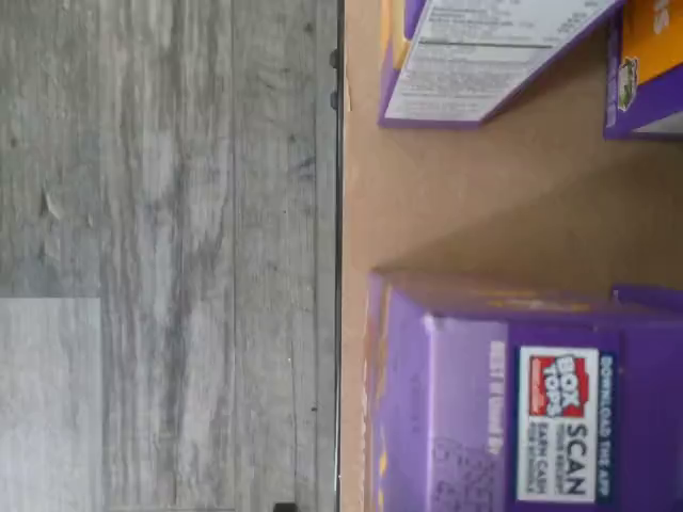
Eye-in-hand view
What's the camera depth reading for the point at x=431, y=379? (Unit: m) Just the number.
Answer: 0.105
Compute the depth of the point at x=298, y=380 in camera coordinates. (Unit: m) Just the number.
Answer: 0.376
Compute the depth of the point at x=479, y=482 in camera coordinates. (Unit: m) Just the number.
Answer: 0.104
Work out how far the point at x=333, y=42 is from the camera's viewpoint. (Unit: m) Just the number.
Answer: 0.370
How far does the camera sit from the point at x=31, y=22? (Unit: m) Just the number.
Answer: 0.366
Find the real distance, not the image one, between the point at x=31, y=22 and the point at x=253, y=163. (Unit: m) Just the number.
Answer: 0.147
